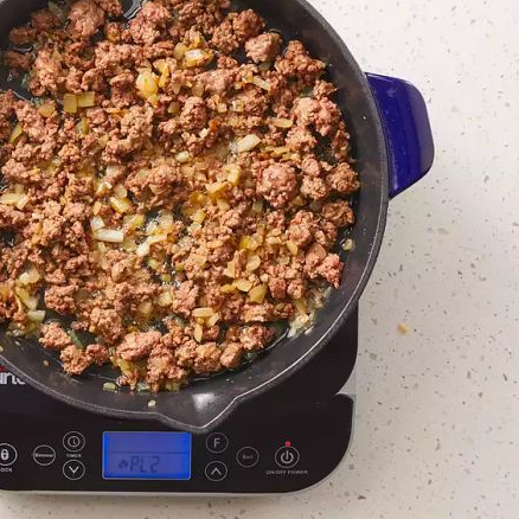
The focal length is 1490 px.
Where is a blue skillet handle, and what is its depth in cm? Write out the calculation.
Pixel: (403, 130)
Opposite edges: (392, 77), (414, 183)
Span in the image = sqrt((414 - 392)^2 + (183 - 77)^2) = 108 px
Actual span: about 7.1 cm
Distance = focal length * actual span / span in the image = 1490 * 7.1 / 108 = 98.0 cm
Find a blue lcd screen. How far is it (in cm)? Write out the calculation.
Pixel: (146, 455)
Opposite edges: (102, 454), (190, 456)
Span in the image = sqrt((190 - 102)^2 + (456 - 454)^2) = 88 px
Actual span: about 6.3 cm
Distance = focal length * actual span / span in the image = 1490 * 6.3 / 88 = 106.7 cm
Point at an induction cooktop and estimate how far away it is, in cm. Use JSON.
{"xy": [142, 449], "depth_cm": 107.5}
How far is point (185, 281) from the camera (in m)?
1.02
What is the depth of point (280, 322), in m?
1.03
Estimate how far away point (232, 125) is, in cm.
102.2
